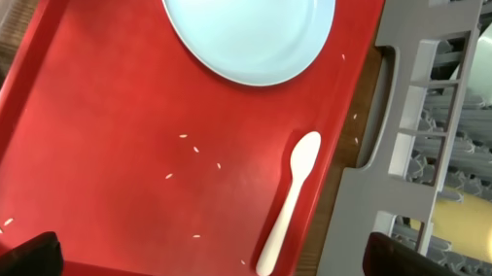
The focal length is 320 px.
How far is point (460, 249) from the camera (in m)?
0.34
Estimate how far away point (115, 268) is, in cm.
26.1
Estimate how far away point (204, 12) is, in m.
0.28
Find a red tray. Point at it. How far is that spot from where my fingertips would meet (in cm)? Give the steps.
Where the fingertips would meet: pixel (212, 248), depth ≈ 9.5 cm
Red tray: pixel (79, 136), depth ≈ 24.1 cm
Ahead = object depth - fingertip depth = 24.1 - 9.5 = 14.6 cm
Right of the fingertips ≈ -10.3 cm
Down from the fingertips ≈ -3.4 cm
Straight-line distance = √(ahead² + right² + down²) = √(14.6² + (-10.3)² + (-3.4)²) = 18.2 cm
